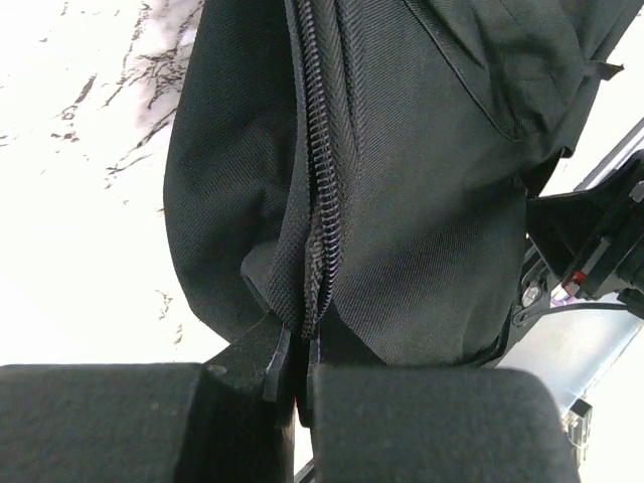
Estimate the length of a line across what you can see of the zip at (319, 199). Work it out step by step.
True size ≈ 7.1 cm
Edges: (317, 39), (321, 316)
Size in pixels = √((321 - 317)² + (316 - 39)²) = 277 px
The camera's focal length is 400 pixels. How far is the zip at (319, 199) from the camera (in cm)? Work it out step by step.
Depth = focal length · true size / size in pixels = 400 · 7.1 / 277 = 10.3 cm
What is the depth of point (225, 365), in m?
0.076
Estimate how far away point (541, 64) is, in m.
0.251
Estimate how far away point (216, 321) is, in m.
0.175
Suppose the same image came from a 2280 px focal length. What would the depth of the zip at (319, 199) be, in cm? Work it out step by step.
Depth = focal length · true size / size in pixels = 2280 · 7.1 / 277 = 58.4 cm
